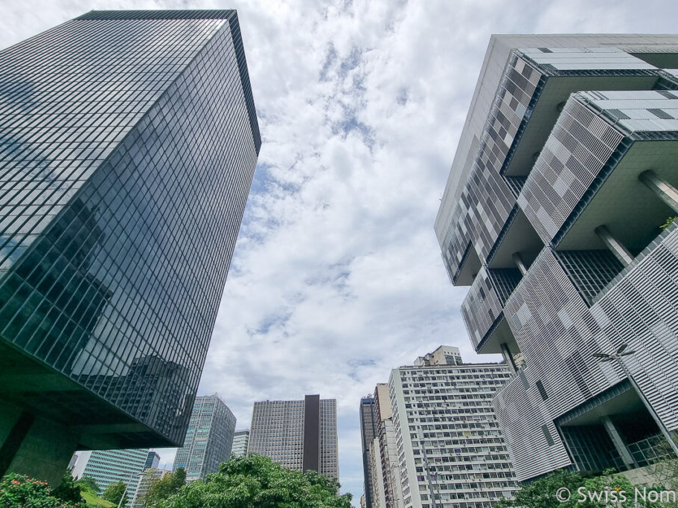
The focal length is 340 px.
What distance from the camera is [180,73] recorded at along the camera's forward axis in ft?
171

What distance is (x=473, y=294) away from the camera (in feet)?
206

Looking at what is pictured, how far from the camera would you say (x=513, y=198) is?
46514 mm

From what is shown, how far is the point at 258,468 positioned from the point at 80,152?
3641cm

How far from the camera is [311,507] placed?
24074 mm

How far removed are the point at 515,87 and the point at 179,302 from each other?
56298mm

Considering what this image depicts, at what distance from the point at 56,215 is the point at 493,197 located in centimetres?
5307

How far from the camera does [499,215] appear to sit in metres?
49.6

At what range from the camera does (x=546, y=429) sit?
130 feet

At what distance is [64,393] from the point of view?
32.7 metres

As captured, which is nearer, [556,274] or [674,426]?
[674,426]

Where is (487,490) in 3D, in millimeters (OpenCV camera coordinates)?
(34414, 54651, 78732)

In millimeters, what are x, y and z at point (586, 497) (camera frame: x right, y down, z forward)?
(16027, 15774, 22060)

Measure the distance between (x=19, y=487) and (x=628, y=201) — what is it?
145 ft

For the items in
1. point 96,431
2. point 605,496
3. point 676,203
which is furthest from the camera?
point 96,431

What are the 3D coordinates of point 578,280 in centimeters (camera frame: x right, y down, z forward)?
(2418, 270, 3432)

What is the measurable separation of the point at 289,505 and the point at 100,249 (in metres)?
29.5

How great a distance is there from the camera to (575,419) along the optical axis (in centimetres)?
3517

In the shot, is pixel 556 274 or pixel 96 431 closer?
pixel 556 274

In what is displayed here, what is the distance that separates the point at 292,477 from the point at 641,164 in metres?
37.4

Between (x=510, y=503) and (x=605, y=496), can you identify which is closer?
(x=605, y=496)

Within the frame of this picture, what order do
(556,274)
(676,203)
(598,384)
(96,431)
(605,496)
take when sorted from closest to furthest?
(605,496) < (676,203) < (598,384) < (556,274) < (96,431)

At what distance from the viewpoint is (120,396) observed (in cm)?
3655
